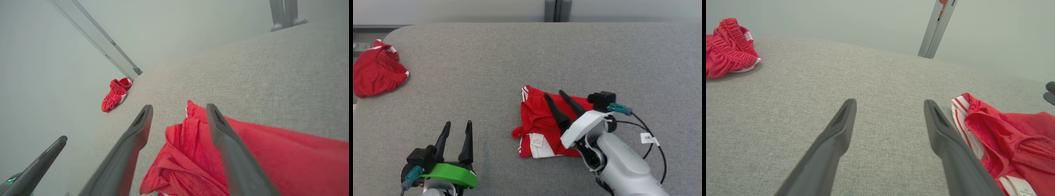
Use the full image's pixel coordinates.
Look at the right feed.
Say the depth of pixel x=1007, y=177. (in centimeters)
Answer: Somewhere near 17.4 cm.
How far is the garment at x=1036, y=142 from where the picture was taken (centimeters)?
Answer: It's roughly 17.6 cm from the lens.
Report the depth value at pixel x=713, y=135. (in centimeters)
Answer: I'd estimate 18.0 cm.
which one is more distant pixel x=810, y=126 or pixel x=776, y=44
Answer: I'd go with pixel x=776, y=44.
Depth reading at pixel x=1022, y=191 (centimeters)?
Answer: 16.2 cm or so.
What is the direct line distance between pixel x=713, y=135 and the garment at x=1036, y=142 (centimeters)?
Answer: Straight line: 35.6 cm.
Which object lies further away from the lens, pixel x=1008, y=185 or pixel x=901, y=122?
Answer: Pixel x=901, y=122.
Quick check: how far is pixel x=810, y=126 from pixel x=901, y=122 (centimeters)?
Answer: roughly 11.8 cm
